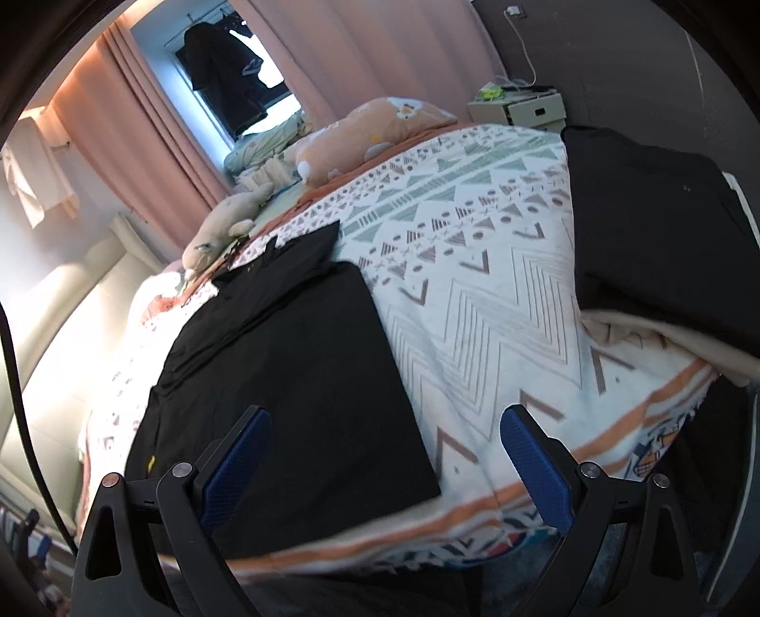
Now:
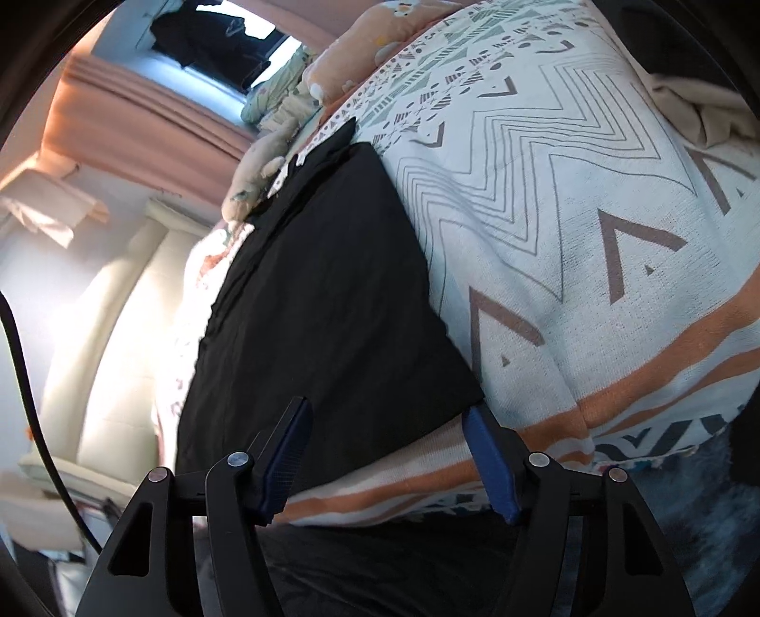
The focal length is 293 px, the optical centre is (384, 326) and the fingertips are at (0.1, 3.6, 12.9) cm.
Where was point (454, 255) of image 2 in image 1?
[429, 405]
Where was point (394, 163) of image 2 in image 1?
[384, 306]
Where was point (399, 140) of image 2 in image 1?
[388, 282]
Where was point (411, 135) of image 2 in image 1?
[399, 282]
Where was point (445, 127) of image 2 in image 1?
[428, 286]
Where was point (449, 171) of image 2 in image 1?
[429, 334]
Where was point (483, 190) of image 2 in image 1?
[452, 359]
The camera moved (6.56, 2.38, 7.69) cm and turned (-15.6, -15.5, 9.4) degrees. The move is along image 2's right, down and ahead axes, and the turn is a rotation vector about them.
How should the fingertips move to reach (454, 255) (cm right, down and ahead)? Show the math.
Match in image 1: (429, 405)
Lens distortion: small
Without the rotation = (429, 405) rotated by (15.6, 15.5, -9.4) degrees = (520, 311)
Disparity in x = 520 - 454 = 66 px
Pixels from centre = 520 - 384 = 136 px
Depth = (focal length · move right - pixels from centre · move ahead) / disparity = (293 · 6.56 - 136 · 7.69) / 66 = (1922.08 - 1045.84) / 66 = 876.24 / 66 = 13.3 cm
Right of the camera ≈ 3.3 cm
Down from the camera ≈ -3.3 cm
From the fingertips = (right, down, depth) - fingertips = (3.3, -3.3, 13.3) - (0.1, 3.6, 12.9) = (3.2, -6.9, 0.4) cm
Between the fingers? no
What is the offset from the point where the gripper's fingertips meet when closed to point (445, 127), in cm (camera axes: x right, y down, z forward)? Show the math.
Match in image 1: (428, 286)
Lens distortion: too large to triangulate
Depth ≈ 19.8 cm
Right of the camera ≈ 5.0 cm
Down from the camera ≈ -16.5 cm
From the fingertips = (right, down, depth) - fingertips = (5.0, -16.5, 19.8) - (0.1, 3.6, 12.9) = (4.9, -20.1, 6.9) cm
Between the fingers? no
